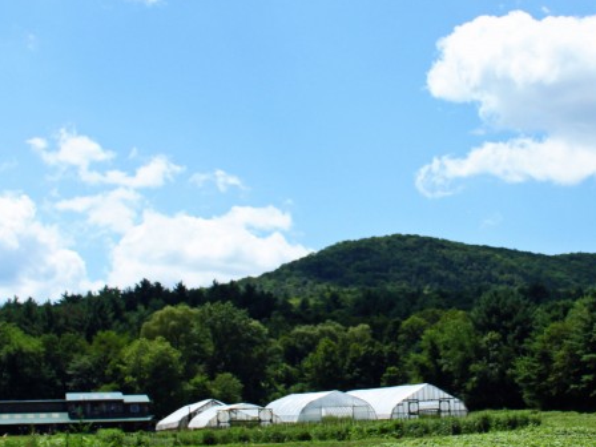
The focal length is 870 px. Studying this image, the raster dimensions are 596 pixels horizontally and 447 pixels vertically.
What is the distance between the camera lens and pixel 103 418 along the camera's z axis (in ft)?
275

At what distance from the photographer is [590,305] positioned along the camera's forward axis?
71941 millimetres

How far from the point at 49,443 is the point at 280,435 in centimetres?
3334

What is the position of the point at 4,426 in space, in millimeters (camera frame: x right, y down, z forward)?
(-22203, 15715, 72258)

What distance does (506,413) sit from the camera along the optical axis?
5273cm

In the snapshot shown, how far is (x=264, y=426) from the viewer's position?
5643 cm

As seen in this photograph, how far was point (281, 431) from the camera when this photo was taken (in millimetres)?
48569

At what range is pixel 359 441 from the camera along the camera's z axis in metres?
44.8

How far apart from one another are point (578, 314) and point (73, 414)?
142ft

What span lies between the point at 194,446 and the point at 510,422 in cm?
1845

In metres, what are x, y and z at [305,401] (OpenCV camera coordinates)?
(0.71, 13.10, 64.95)

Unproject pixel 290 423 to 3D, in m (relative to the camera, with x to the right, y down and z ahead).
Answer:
(-0.31, 13.08, 57.70)

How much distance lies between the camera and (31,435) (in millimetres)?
13964

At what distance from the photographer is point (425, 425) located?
4938cm

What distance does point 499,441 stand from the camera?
3525cm
